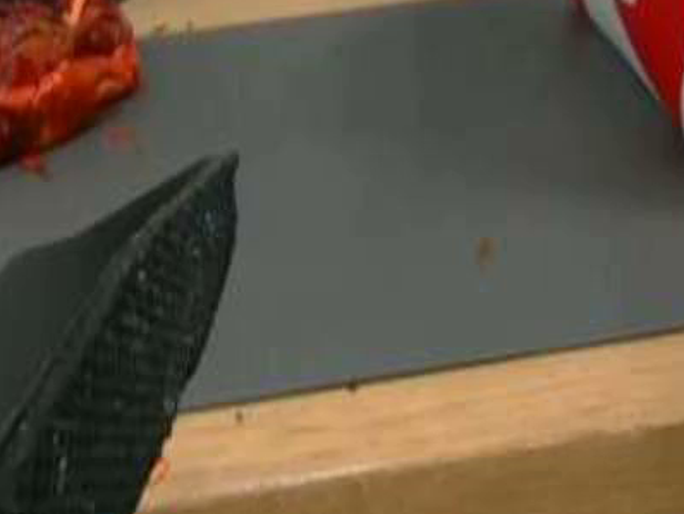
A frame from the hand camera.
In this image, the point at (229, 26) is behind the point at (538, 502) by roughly 40.7 centimeters.
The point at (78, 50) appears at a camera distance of 48.1 centimeters.
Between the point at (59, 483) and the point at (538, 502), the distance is 11.3 centimeters.
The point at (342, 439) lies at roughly 18.6 centimeters from the camera.
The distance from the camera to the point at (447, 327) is 21.3 centimeters.
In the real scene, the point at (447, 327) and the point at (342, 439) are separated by 4.1 centimeters, point to point.
